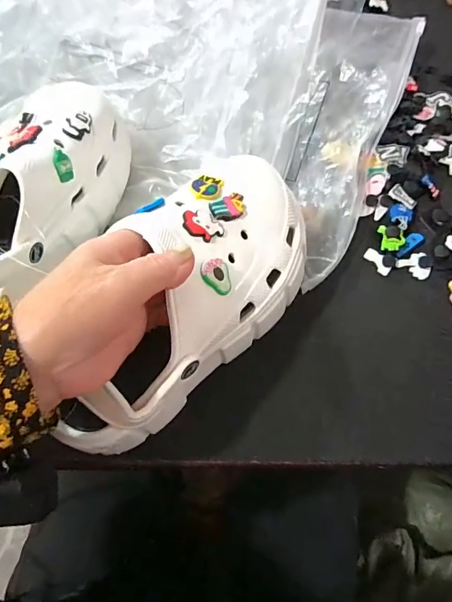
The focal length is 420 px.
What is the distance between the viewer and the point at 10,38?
1.230 ft

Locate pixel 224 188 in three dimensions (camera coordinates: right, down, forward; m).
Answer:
(-0.002, -0.082, 0.304)

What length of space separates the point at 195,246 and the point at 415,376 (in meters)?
0.216

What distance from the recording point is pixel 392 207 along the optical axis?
1.295 feet

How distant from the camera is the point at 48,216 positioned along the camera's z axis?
0.297 metres

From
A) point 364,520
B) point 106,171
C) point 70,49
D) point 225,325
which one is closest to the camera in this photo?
point 225,325

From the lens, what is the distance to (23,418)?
18.8 cm

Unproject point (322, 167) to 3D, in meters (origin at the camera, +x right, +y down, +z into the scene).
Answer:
(0.090, -0.126, 0.404)

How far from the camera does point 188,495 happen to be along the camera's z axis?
50.0 centimetres

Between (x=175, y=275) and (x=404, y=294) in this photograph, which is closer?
(x=175, y=275)

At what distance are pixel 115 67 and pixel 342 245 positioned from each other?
275mm

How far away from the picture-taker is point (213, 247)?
0.282 meters

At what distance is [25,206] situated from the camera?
27.1 centimetres

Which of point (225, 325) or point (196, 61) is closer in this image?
point (225, 325)

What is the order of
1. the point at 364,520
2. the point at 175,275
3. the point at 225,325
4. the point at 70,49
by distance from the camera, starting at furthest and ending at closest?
the point at 364,520 > the point at 70,49 > the point at 225,325 > the point at 175,275

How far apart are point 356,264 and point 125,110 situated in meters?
0.258

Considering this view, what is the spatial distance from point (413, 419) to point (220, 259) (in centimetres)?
20.5

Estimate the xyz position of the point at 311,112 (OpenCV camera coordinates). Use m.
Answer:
(0.085, -0.191, 0.431)

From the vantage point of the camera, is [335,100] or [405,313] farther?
[335,100]

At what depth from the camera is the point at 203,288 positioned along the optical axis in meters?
0.267

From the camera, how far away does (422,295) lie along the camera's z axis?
0.372 meters

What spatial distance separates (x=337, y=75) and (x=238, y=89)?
0.105 m

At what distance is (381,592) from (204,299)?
2.174ft
